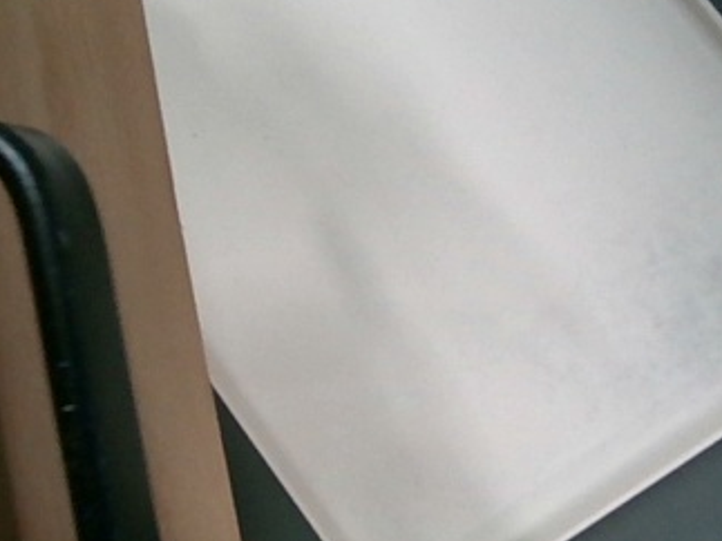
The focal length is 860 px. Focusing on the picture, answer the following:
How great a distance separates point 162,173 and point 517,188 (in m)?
0.180

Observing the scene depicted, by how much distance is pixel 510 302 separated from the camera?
0.373m

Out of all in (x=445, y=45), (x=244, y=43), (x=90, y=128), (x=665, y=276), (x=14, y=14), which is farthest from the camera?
(x=244, y=43)

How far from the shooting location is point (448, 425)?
38.3cm

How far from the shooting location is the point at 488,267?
1.230 feet

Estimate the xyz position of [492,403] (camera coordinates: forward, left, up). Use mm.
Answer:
(377, -58, -59)

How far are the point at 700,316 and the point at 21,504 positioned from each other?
0.928ft

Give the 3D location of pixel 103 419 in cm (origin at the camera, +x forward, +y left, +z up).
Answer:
(11.8, 3.5, -2.0)

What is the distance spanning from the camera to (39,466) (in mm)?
159

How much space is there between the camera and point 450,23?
1.234ft

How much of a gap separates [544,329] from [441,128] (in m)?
0.099

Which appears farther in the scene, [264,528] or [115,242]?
[264,528]

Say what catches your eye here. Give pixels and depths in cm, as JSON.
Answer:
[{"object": "handle", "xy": [90, 401], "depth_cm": 11.7}]

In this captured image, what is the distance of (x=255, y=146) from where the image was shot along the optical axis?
404 mm

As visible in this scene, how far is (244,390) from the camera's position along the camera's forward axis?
0.410m

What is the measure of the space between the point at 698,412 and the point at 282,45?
0.244 metres

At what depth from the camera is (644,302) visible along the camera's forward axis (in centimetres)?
35.7

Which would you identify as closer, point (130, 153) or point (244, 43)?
point (130, 153)
